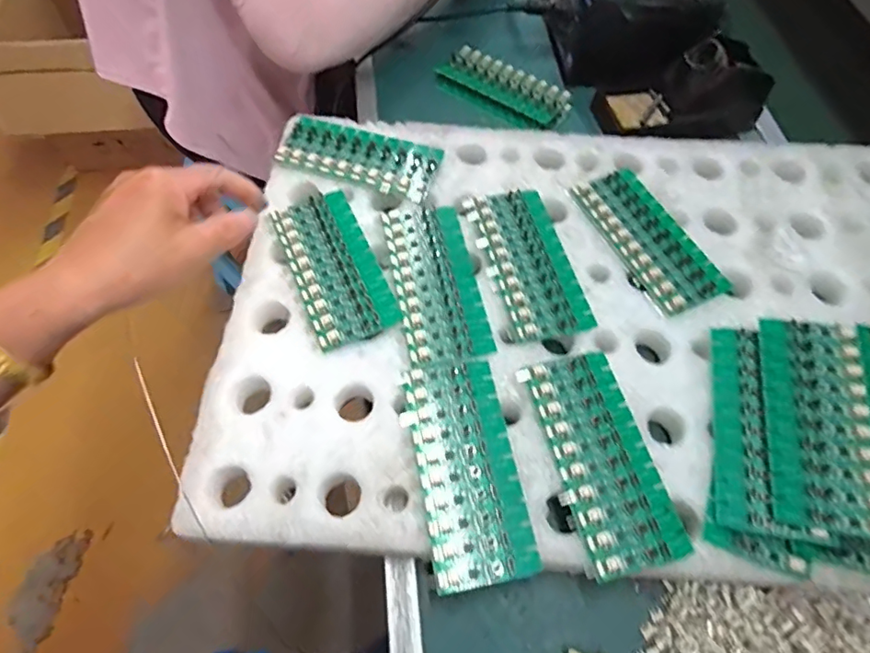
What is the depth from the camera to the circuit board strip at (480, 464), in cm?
33.6
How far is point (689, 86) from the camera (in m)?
0.482
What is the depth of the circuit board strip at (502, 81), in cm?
56.1
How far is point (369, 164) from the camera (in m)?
0.463
